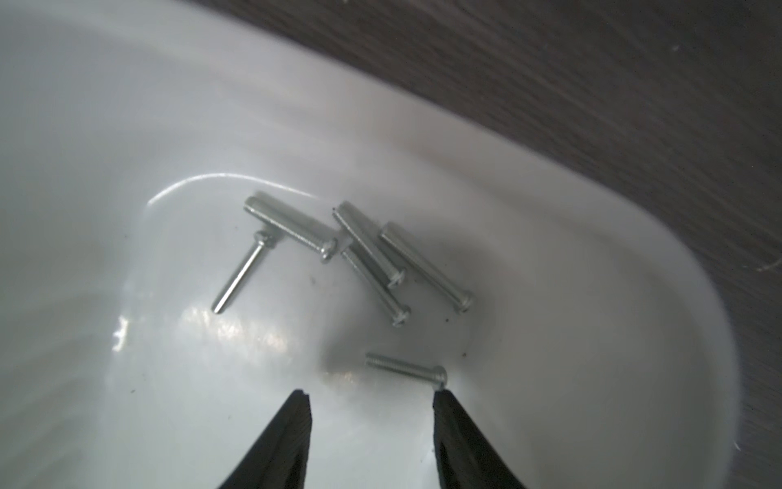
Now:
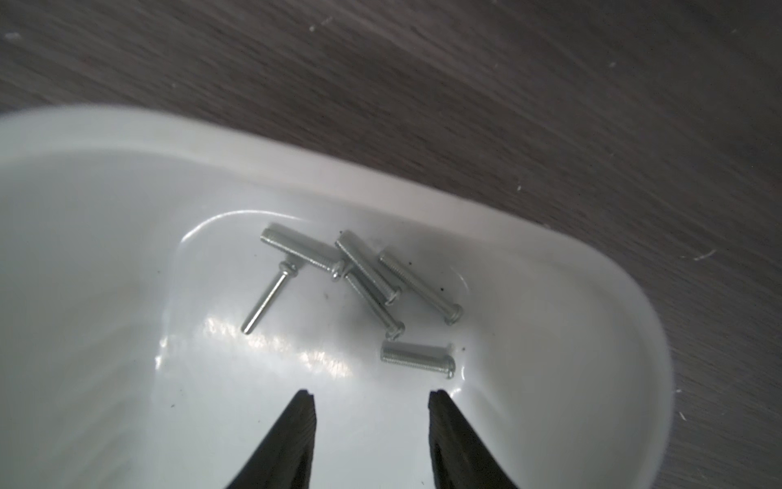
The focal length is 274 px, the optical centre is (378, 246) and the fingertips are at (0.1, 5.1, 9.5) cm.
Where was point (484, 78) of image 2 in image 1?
[531, 59]
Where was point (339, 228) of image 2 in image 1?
[335, 202]
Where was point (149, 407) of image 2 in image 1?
[104, 391]
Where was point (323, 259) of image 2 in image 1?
[312, 237]
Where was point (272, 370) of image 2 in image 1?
[247, 360]
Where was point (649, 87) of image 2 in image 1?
[715, 74]
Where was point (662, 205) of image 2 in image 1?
[723, 207]
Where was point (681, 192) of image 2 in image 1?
[746, 194]
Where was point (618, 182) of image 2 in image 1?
[675, 180]
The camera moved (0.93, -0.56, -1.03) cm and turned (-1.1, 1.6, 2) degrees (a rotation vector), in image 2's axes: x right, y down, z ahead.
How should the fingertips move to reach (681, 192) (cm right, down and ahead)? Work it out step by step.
Same point in image 1: (746, 194)
Lens distortion: small
With the camera's turn undone = (746, 194) rotated by (1.1, -1.6, -2) degrees = (725, 178)
Parallax in x = 725 − 681 = 44 px
Pixels from centre = 725 − 378 = 347 px
Depth = (focal length × move right − pixels from centre × move ahead) / parallax = (274 × 0.93 − 347 × (-1.03)) / 44 = (254.82 − (-357.41)) / 44 = 612.23 / 44 = 13.9 cm
Right of the camera ≈ 15.5 cm
Down from the camera ≈ -2.5 cm
Offset = (right, down, depth) − fingertips = (15.5, -2.5, 13.9) − (0.1, 5.1, 9.5) = (15.4, -7.6, 4.4) cm
Between the fingers? no
